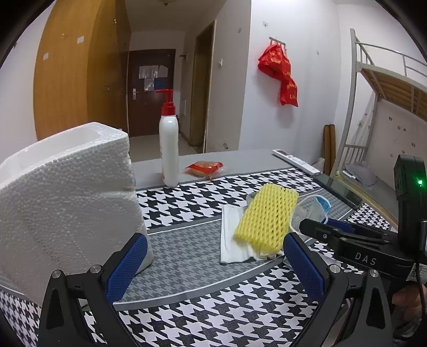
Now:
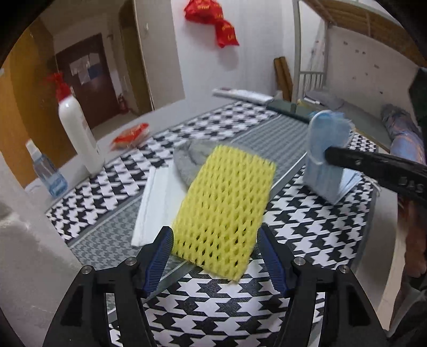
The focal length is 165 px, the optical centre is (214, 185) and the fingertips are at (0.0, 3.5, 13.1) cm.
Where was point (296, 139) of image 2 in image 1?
[330, 211]
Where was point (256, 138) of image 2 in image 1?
[303, 203]
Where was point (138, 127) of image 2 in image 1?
[215, 164]
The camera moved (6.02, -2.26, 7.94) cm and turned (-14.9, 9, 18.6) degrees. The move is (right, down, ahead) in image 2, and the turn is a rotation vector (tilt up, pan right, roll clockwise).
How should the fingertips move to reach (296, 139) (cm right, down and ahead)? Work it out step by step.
Match in image 1: (330, 211)
Lens distortion: too large to triangulate
Estimated depth ~ 25.4 cm
Right of the camera ~ 14.3 cm
Down from the camera ~ -8.1 cm
Offset = (right, down, depth) - fingertips = (14.3, -8.1, 25.4) - (0.0, 3.5, 13.1) = (14.3, -11.6, 12.3) cm
Between the fingers? no
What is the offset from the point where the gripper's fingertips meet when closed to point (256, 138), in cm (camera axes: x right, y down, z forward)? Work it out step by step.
Match in image 1: (303, 203)
Lens distortion: too large to triangulate
Estimated depth ~ 26.1 cm
Right of the camera ~ 7.0 cm
Down from the camera ~ -8.0 cm
Offset = (right, down, depth) - fingertips = (7.0, -8.0, 26.1) - (0.0, 3.5, 13.1) = (7.0, -11.5, 13.0) cm
Between the fingers? no
